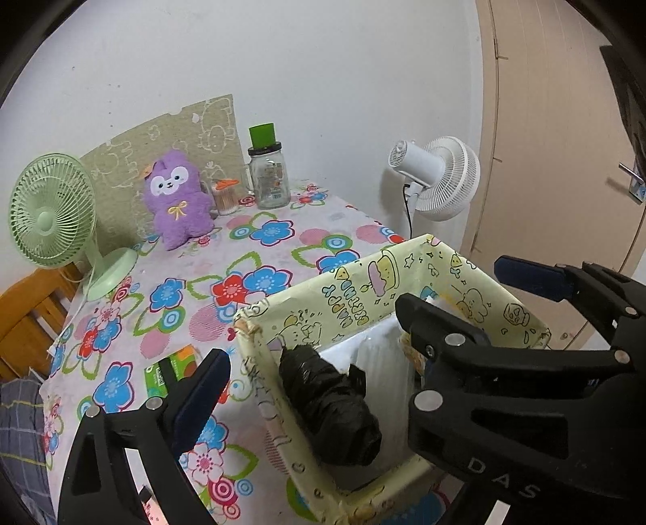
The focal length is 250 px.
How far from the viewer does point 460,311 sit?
0.681 ft

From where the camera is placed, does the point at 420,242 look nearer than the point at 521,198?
Yes

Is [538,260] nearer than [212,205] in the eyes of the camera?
No

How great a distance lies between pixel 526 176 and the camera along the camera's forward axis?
722mm

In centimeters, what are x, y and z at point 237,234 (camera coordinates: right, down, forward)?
(-17.3, -9.4, 45.7)

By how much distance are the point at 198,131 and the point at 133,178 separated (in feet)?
0.633

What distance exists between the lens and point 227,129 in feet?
1.585

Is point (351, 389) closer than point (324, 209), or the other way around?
point (351, 389)

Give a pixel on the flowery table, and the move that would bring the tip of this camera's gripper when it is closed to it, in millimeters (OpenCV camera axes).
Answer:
(263,246), offset (-108, -97, 284)

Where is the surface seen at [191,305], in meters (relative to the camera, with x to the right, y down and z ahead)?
(-0.195, 0.033, 0.322)

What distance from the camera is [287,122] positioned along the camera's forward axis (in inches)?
21.39

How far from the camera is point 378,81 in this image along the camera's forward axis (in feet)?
1.854

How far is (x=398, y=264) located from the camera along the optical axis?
8.62 inches

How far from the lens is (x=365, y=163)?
73.0cm

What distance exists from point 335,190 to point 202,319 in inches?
23.05

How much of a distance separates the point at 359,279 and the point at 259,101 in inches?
21.77

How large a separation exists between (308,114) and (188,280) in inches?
20.38

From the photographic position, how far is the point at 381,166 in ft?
2.515
